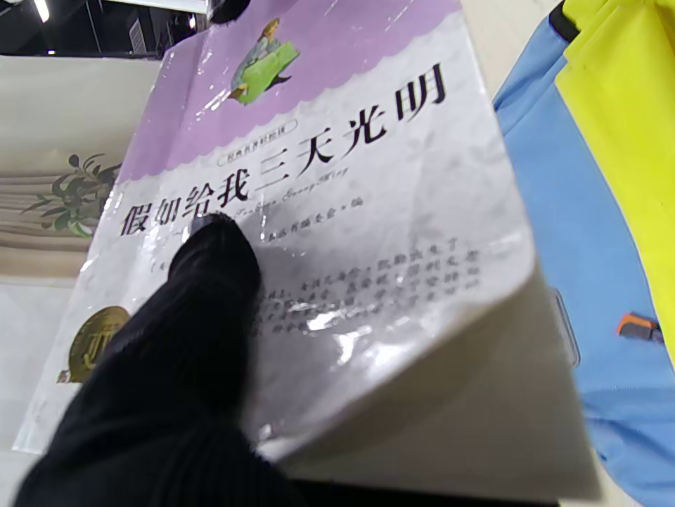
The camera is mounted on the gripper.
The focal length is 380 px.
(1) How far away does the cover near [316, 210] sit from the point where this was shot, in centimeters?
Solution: The cover near [316, 210] sits about 10.6 centimeters away.
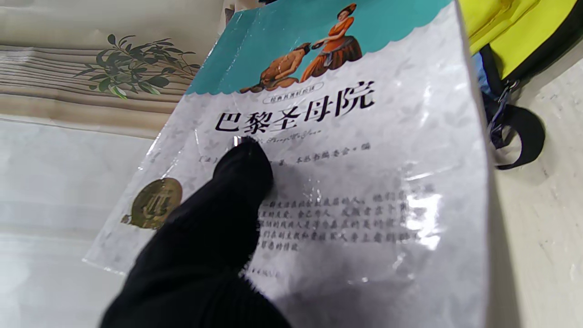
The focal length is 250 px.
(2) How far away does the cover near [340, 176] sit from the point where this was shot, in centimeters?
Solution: The cover near [340, 176] sits about 9.8 centimeters away.
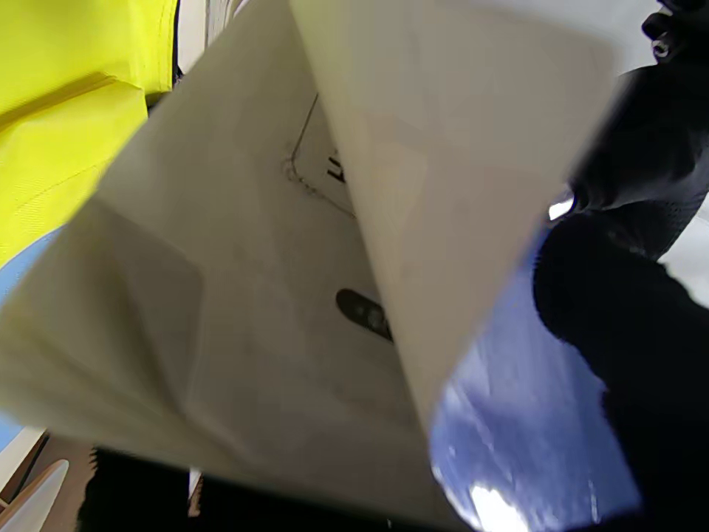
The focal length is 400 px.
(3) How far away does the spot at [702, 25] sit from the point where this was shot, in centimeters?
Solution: The spot at [702, 25] sits about 17.7 centimeters away.
